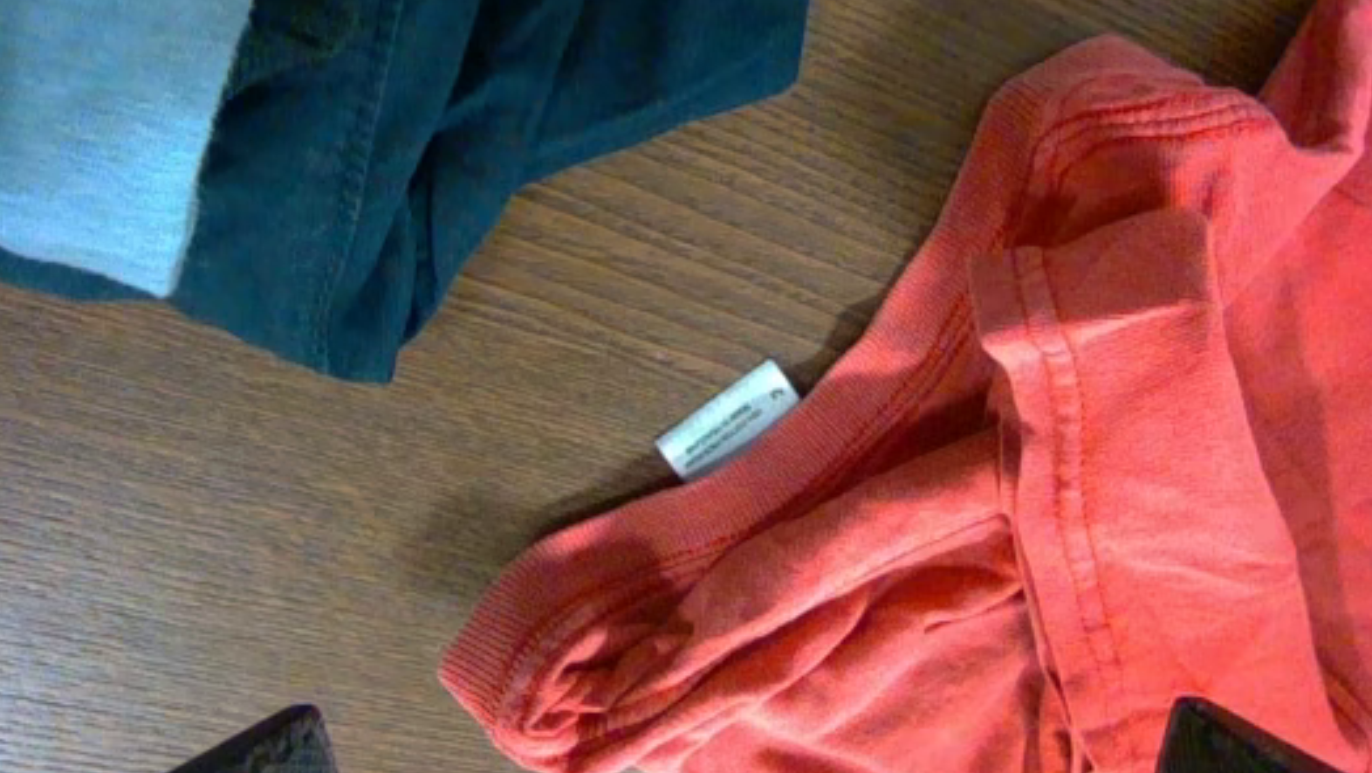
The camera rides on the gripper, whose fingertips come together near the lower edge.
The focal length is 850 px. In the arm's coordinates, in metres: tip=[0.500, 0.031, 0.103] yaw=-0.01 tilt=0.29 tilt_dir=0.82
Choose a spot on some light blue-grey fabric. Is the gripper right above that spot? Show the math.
Light blue-grey fabric: pixel (45, 106)
Spot straight below the gripper: (662, 483)
Offset right in the picture ≈ -0.078 m
Offset up in the picture ≈ 0.070 m
Picture right, in the arm's axes = (cos(yaw), sin(yaw)) = (cos(-0.01), sin(-0.01)) = (1.000, -0.010)
Picture up, in the arm's axes = (-sin(yaw), cos(yaw)) = (0.010, 1.000)
Move = offset right × picture right + offset up × picture up = -0.078 × (1.000, -0.010) + 0.070 × (0.010, 1.000) = (-0.077, 0.071) m
Target = tip + move = (0.500, 0.031) + (-0.077, 0.071) = (0.423, 0.102) m
Distance to move = √((-0.077)² + 0.071²) = 0.105 m
Lined up (within 0.02 m)? 0.105 ≥ 0.02, so no
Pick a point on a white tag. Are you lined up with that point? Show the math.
White tag: pixel (729, 417)
Spot straight below the gripper: (662, 483)
Offset right in the picture ≈ 0.016 m
Offset up in the picture ≈ 0.015 m
Picture right, in the arm's axes = (cos(yaw), sin(yaw)) = (cos(-0.01), sin(-0.01)) = (1.000, -0.010)
Picture up, in the arm's axes = (-sin(yaw), cos(yaw)) = (0.010, 1.000)
Move = offset right × picture right + offset up × picture up = 0.016 × (1.000, -0.010) + 0.015 × (0.010, 1.000) = (0.016, 0.015) m
Target = tip + move = (0.500, 0.031) + (0.016, 0.015) = (0.516, 0.046) m
Distance to move = √(0.016² + 0.015²) = 0.022 m
Lined up (within 0.02 m)? 0.022 ≥ 0.02, so no
